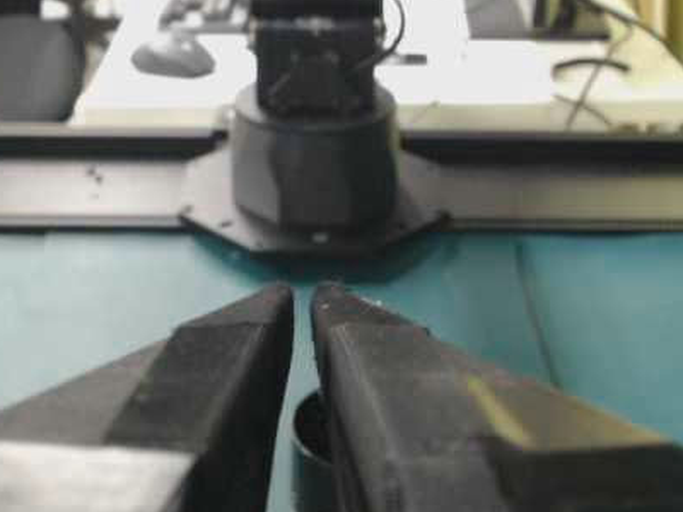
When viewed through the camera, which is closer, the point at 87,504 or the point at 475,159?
the point at 87,504

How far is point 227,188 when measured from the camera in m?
0.869

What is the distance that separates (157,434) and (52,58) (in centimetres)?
185.2

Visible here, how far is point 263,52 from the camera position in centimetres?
73.7

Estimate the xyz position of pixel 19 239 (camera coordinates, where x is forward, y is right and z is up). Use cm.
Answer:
(83.0, -24.9, 1.3)

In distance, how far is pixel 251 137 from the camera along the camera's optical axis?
2.566 ft

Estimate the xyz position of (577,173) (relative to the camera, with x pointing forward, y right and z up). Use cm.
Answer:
(95.4, 21.0, 7.4)

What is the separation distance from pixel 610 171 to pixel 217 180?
351 millimetres

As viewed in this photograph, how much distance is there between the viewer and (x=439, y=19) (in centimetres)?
145.9

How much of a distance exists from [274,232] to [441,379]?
0.721 meters

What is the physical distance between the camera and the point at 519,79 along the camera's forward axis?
4.027ft

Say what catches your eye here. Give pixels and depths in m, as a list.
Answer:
- desk (463,45): 1.349 m

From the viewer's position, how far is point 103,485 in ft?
0.207

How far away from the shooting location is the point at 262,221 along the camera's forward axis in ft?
2.682

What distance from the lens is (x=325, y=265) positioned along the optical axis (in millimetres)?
792

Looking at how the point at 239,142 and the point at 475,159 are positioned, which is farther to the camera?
the point at 475,159

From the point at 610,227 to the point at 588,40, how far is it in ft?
1.948

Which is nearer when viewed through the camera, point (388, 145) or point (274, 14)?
point (274, 14)
